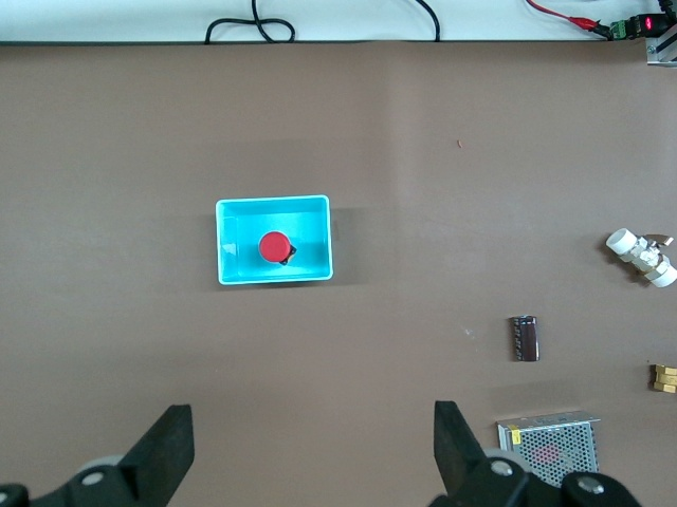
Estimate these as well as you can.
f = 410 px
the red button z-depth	0.510 m
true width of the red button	0.038 m
